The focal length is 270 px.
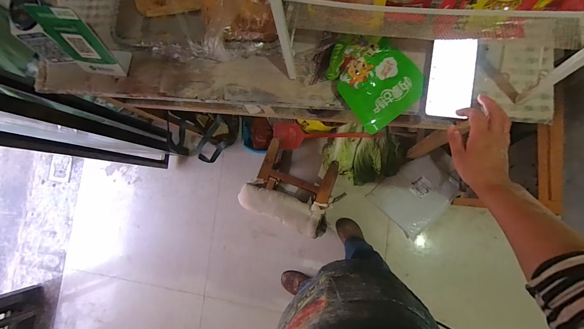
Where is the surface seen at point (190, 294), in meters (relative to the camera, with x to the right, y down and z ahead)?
(-0.490, 0.626, 1.317)

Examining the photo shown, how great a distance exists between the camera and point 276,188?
1.24 metres

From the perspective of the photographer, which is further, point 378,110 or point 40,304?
point 40,304

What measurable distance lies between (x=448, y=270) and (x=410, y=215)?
0.27 metres

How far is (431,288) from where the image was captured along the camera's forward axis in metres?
1.17

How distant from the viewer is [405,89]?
500mm

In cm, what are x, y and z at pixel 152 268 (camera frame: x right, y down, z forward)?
(-69.3, 51.3, 135.0)

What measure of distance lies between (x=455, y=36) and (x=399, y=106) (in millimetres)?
135

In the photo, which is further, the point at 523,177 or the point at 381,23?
the point at 523,177

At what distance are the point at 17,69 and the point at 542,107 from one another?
1.58m

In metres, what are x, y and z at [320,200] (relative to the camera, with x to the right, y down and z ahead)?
(0.109, 0.139, 1.048)

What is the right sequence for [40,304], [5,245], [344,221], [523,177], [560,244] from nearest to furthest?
1. [560,244]
2. [523,177]
3. [344,221]
4. [40,304]
5. [5,245]

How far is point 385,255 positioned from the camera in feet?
3.87

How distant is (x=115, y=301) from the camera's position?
1.38 meters

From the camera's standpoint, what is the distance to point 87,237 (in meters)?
1.41

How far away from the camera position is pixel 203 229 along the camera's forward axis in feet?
4.30

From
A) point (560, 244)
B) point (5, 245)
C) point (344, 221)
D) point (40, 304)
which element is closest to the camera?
point (560, 244)

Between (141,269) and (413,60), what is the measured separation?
1.48m

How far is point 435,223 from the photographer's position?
1.17m

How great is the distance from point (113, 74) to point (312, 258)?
3.265 feet

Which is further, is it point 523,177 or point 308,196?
point 308,196

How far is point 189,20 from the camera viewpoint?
588mm

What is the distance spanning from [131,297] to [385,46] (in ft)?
5.18
